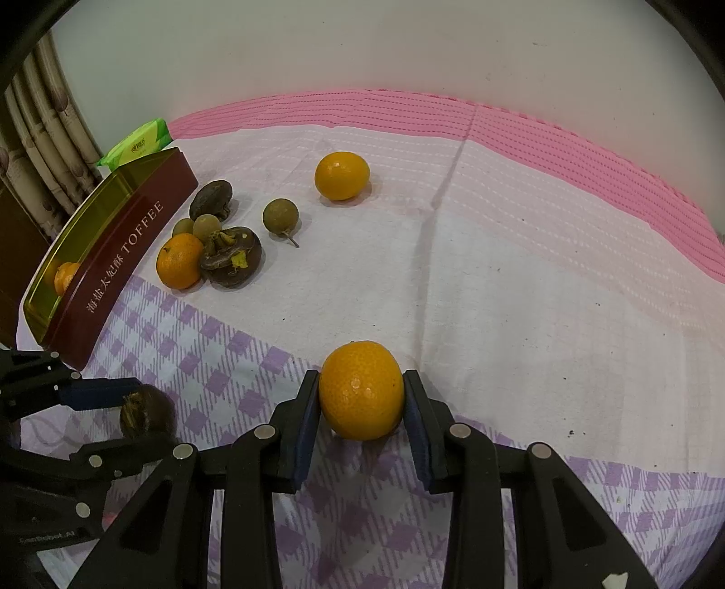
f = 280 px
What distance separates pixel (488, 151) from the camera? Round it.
0.23 m, roughly.
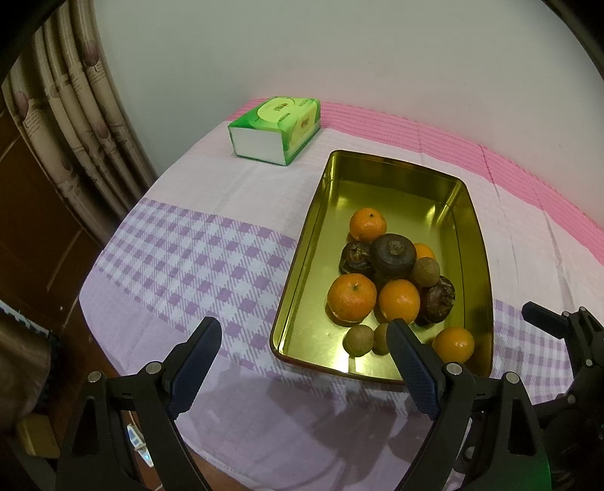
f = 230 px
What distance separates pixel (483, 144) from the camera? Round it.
0.37 m, roughly.
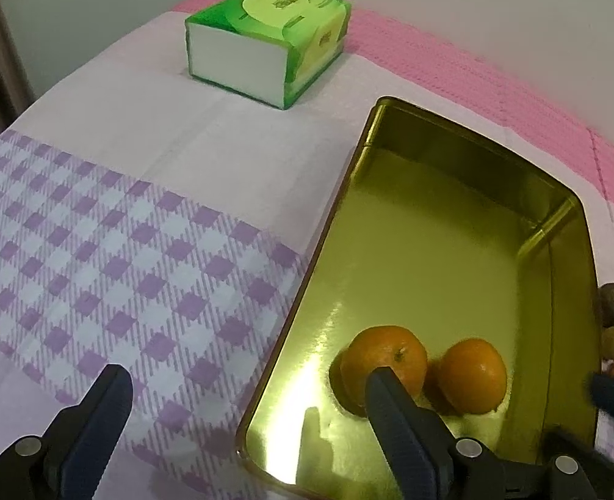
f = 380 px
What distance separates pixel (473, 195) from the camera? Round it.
0.28 m, roughly.
